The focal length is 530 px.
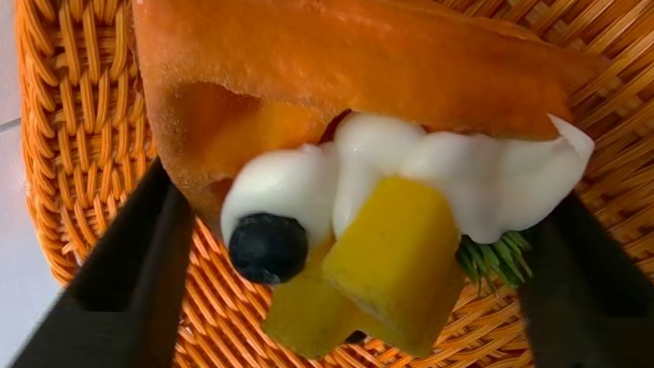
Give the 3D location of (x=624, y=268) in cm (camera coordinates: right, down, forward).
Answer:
(4.7, 1.3, 8.7)

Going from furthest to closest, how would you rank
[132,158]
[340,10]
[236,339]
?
1. [236,339]
2. [132,158]
3. [340,10]

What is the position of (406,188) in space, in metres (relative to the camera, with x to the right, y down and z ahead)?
(0.012, 0.001, 0.083)

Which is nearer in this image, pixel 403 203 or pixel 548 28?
pixel 403 203

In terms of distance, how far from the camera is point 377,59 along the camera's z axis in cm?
8.1

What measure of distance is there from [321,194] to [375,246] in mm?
12

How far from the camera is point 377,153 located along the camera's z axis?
84mm

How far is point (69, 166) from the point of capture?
18.6 cm

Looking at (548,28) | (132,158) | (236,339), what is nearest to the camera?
(548,28)

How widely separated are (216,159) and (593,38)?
93mm

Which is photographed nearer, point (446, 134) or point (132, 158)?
point (446, 134)

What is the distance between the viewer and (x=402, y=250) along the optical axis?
0.266 ft

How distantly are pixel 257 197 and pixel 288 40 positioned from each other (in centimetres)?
2.5

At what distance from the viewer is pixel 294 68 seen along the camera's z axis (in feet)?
0.265

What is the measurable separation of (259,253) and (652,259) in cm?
10.8

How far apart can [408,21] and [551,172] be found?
0.034m

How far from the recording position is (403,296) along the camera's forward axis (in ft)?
0.266

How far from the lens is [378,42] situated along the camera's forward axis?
0.266 ft

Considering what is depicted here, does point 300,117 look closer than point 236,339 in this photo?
Yes

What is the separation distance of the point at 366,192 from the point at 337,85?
0.018 metres

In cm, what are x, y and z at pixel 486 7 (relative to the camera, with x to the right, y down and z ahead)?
(4.1, -4.6, 13.8)

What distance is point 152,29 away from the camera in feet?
0.258

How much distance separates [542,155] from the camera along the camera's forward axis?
8.7cm
